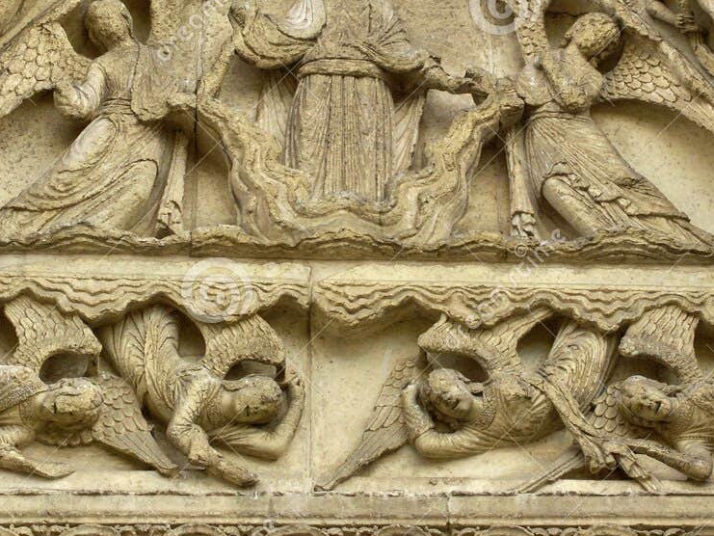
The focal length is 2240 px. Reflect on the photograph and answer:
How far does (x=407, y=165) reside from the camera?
27.8 ft

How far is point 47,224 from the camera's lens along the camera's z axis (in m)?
8.11

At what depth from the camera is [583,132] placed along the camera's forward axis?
850cm

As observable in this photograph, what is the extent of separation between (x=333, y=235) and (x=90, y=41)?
55.0 inches

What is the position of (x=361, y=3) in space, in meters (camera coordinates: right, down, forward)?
(0.02, -1.05, 8.86)

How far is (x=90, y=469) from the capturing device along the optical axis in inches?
306

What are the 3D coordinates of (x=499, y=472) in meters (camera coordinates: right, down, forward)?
(0.50, 0.71, 7.83)

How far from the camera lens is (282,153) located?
846 cm

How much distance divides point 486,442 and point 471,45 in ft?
6.16

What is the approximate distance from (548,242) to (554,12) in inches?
47.7

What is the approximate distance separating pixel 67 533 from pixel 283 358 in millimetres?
1023

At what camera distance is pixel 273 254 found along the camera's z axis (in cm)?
809

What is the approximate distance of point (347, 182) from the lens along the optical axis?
833cm

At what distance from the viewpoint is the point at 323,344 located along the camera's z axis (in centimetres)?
814

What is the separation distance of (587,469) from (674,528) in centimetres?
36

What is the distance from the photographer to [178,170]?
839cm

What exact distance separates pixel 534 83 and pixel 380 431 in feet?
5.27

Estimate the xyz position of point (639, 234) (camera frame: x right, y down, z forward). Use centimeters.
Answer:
(103, -12, 813)
